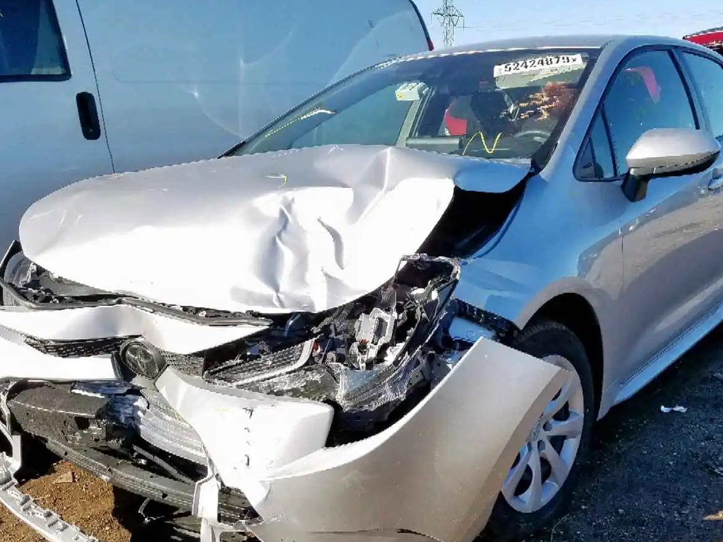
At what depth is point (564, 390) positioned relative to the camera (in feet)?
8.15

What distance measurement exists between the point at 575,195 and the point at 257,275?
119cm

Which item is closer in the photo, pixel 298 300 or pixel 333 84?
pixel 298 300

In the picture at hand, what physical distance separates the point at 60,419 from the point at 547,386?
129 cm

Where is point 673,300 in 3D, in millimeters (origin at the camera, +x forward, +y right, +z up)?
(3256, 1315, -122)

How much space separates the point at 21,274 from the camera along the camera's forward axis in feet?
8.89

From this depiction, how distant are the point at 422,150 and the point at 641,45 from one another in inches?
51.5

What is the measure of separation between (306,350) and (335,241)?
33 cm

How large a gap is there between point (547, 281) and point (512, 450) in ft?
1.94

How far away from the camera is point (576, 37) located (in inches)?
133

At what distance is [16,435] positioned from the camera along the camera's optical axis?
2411 millimetres

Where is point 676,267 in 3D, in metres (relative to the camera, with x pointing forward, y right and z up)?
(3.20, 1.30, 0.02)

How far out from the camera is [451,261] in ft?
6.68

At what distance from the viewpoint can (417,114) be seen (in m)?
3.28

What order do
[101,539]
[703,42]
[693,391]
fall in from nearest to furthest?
[101,539]
[693,391]
[703,42]

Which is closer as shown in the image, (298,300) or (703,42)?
(298,300)

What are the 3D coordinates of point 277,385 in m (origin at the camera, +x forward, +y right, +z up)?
(1.92, -0.21, -0.28)

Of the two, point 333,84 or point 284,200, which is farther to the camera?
point 333,84

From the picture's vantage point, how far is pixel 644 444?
10.5 feet

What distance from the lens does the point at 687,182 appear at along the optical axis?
3.24m

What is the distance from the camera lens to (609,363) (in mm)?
2793

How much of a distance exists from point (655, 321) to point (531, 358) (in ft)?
4.48

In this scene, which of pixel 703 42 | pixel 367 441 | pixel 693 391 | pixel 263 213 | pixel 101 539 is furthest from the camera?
pixel 703 42
